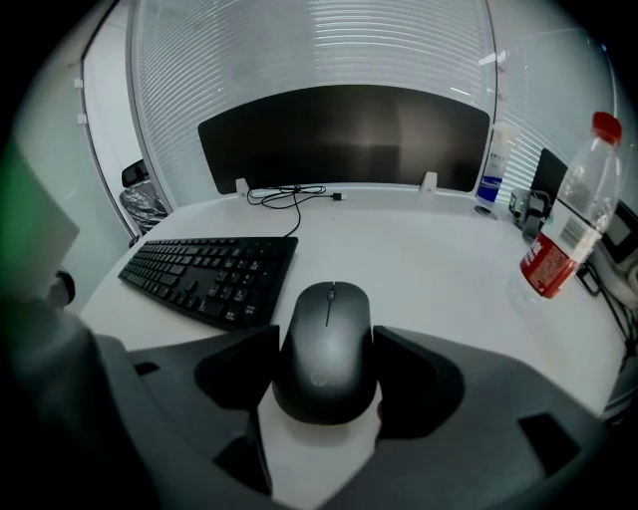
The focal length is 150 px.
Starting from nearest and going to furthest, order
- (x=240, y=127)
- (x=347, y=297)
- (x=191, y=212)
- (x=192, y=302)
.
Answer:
(x=347, y=297)
(x=192, y=302)
(x=240, y=127)
(x=191, y=212)

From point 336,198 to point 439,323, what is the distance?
29.7cm

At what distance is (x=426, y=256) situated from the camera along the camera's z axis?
0.577ft

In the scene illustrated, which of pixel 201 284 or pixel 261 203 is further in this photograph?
pixel 261 203

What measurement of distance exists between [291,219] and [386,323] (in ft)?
0.762

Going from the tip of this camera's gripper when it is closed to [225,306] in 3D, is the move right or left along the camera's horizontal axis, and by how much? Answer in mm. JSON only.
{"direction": "left", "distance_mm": 88}

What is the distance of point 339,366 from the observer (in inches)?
2.81

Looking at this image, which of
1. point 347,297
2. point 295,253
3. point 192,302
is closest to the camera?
point 347,297

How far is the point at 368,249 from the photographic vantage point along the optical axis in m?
0.196

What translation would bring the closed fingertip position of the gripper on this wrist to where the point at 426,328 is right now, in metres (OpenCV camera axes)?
(0.099, 0.013, 0.004)

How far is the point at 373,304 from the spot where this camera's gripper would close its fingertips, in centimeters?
6.3

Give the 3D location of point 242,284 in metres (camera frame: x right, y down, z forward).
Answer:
(-0.083, 0.032, 0.143)

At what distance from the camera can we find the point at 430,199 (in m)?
0.312

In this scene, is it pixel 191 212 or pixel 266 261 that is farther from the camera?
pixel 191 212

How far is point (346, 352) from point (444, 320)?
4.19 inches

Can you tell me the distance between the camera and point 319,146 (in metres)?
0.319

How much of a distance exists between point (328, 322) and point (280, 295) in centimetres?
7.7

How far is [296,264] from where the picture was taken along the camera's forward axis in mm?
186

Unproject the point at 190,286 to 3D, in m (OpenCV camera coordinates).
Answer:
(-0.160, 0.039, 0.145)

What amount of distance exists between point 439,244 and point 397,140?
0.885 ft

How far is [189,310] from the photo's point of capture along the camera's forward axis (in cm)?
12.6

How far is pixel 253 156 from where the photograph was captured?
13.56 inches

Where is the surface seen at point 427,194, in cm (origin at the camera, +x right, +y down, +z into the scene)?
(27.5, -15.7, 33.6)

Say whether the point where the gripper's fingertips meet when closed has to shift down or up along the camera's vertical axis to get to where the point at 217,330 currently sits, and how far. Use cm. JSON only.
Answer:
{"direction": "down", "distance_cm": 2.3}

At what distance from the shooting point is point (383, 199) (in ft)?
1.040

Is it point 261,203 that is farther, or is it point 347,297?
point 261,203

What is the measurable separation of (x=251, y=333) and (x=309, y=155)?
0.392 metres
